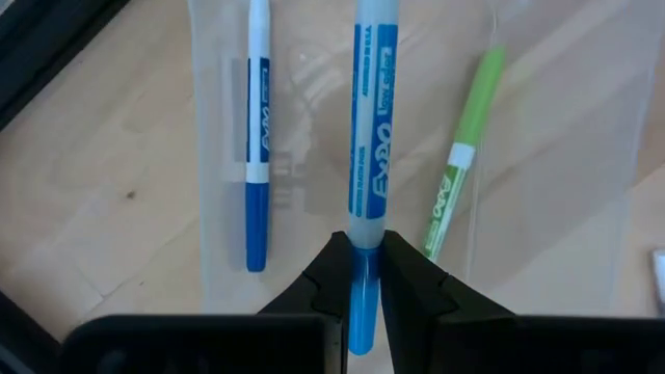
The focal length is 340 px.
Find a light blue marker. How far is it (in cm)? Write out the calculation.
Pixel: (369, 167)
Edge pixels: (350, 176), (388, 178)
Apparent size = sqrt((388 - 350)^2 + (178 - 176)^2) = 38 px
Physical size ≈ 1.0 cm
Depth = focal length * physical size / apparent size = 340 * 1.0 / 38 = 8.9 cm
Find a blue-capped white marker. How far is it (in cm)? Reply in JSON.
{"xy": [257, 136], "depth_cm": 16.5}
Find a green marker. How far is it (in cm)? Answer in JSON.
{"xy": [462, 167], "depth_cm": 16.6}
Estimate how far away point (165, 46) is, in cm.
16.9
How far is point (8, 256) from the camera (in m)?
0.189
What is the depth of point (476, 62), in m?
0.170
